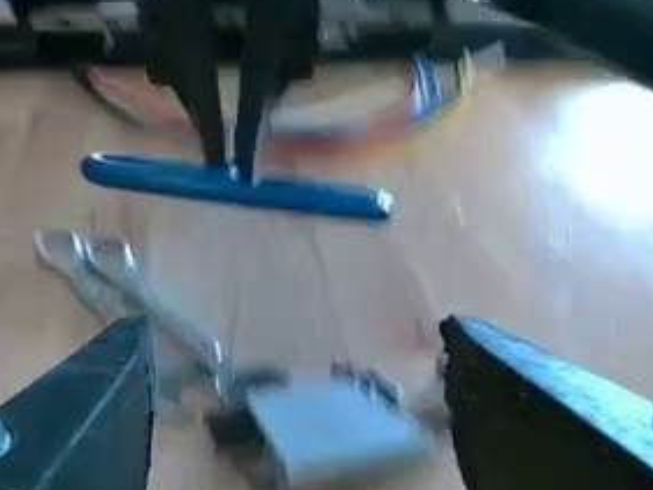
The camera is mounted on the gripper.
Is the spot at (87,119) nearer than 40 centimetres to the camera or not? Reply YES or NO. NO
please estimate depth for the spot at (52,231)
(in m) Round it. about 0.39 metres
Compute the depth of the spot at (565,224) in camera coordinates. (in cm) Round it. about 43 centimetres
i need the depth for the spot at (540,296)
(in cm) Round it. about 37 centimetres
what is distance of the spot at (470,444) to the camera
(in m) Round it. about 0.10 metres
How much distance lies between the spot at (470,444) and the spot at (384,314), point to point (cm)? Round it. about 25 centimetres
